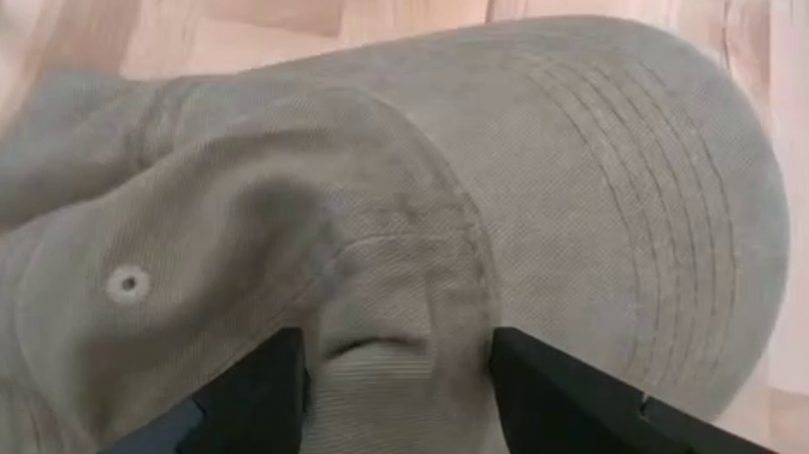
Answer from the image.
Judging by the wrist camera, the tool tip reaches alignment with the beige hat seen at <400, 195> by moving up.
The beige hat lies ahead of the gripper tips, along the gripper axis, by 0.9 centimetres.
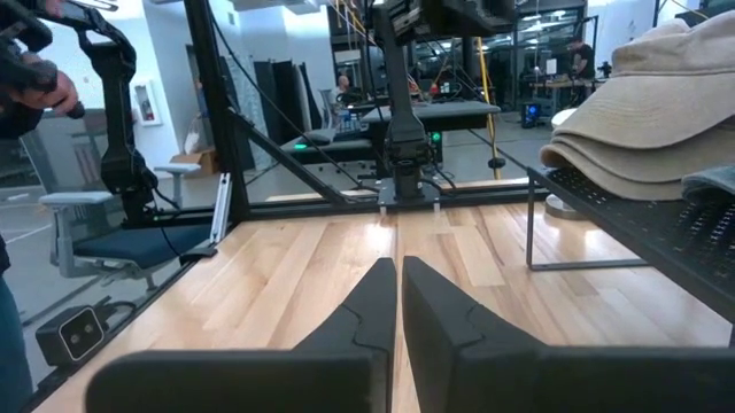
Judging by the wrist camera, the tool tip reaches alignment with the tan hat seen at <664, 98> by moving up.
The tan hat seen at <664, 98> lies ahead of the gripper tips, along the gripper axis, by 24.3 centimetres.
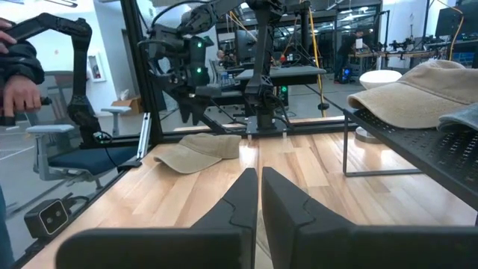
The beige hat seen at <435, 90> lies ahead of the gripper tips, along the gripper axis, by 22.3 centimetres.
